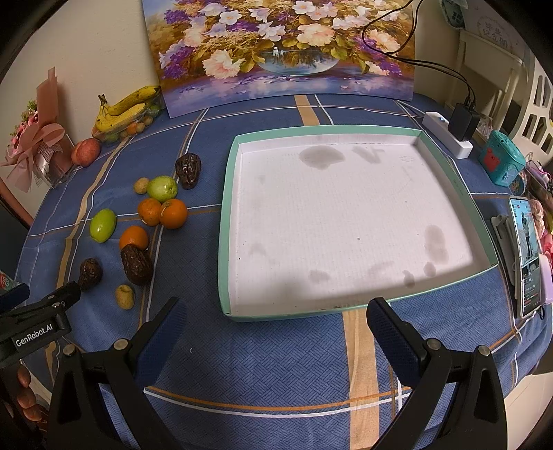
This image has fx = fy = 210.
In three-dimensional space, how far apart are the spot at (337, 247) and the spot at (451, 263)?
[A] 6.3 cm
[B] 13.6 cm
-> [B]
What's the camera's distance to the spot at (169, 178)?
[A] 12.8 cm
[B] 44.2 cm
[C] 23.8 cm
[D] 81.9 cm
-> [C]
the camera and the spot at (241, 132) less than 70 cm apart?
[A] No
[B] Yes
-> [B]
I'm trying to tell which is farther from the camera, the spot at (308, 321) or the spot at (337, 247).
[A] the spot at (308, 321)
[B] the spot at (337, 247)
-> [B]
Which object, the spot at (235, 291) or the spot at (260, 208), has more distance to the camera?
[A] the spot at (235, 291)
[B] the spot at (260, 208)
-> [B]
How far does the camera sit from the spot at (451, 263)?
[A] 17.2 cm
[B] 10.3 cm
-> [A]
